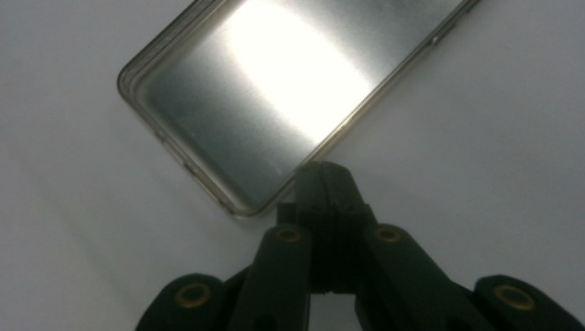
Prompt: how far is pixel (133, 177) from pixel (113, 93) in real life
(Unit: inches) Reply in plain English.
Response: Around 1.5 inches.

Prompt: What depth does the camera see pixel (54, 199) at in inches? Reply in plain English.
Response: The camera is 4.9 inches from pixel (54, 199).

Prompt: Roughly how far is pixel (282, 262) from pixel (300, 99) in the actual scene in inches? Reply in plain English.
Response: They're about 2.9 inches apart.

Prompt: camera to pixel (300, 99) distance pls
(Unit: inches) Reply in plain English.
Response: 4.7 inches.

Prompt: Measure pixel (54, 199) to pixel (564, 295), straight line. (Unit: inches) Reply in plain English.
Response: Estimated: 7.6 inches.

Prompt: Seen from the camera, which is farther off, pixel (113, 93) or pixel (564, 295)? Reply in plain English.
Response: It would be pixel (113, 93).

